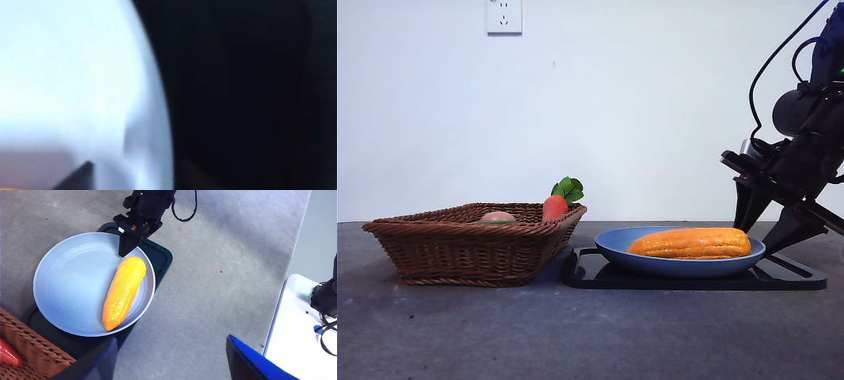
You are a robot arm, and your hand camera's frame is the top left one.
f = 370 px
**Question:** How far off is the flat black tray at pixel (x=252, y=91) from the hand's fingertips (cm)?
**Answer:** 4.5

